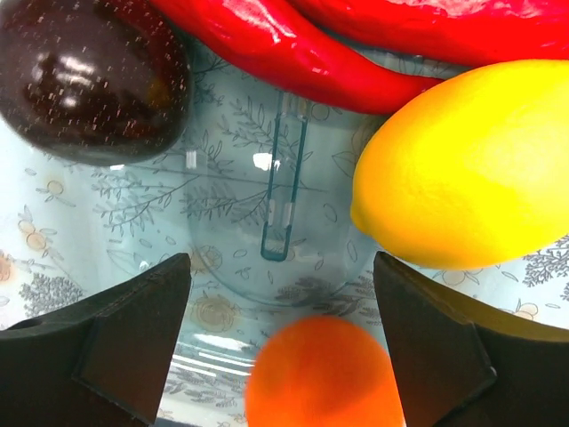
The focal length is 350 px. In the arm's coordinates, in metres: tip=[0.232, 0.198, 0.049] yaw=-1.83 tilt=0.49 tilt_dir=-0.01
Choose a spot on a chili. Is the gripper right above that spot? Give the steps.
Chili: at (261, 36)
Where the gripper would land: (291, 228)
Gap right in the image ≈ -0.004 m
Gap up in the image ≈ 0.086 m
Image right, in the arm's axes = (cos(yaw), sin(yaw)) = (cos(-1.83), sin(-1.83)) = (-0.256, -0.967)
Image up, in the arm's axes = (-sin(yaw), cos(yaw)) = (0.967, -0.256)
Move = gap right * image right + gap up * image up = -0.004 * (-0.256, -0.967) + 0.086 * (0.967, -0.256) = (0.084, -0.018) m
New position = tip + move = (0.232, 0.198) + (0.084, -0.018) = (0.316, 0.180) m
Length of the move = sqrt(0.084^2 + (-0.018)^2) = 0.086 m
Lined up (within 0.02 m)? 0.086 >= 0.02, so no
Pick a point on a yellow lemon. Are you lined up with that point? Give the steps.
Yellow lemon: at (460, 178)
Where the gripper would land: (291, 228)
Gap right in the image ≈ 0.057 m
Gap up in the image ≈ 0.047 m
Image right, in the arm's axes = (cos(yaw), sin(yaw)) = (cos(-1.83), sin(-1.83)) = (-0.256, -0.967)
Image up, in the arm's axes = (-sin(yaw), cos(yaw)) = (0.967, -0.256)
Move = gap right * image right + gap up * image up = 0.057 * (-0.256, -0.967) + 0.047 * (0.967, -0.256) = (0.031, -0.067) m
New position = tip + move = (0.232, 0.198) + (0.031, -0.067) = (0.263, 0.131) m
Length of the move = sqrt(0.031^2 + (-0.067)^2) = 0.074 m
Lined up (within 0.02 m)? 0.074 >= 0.02, so no
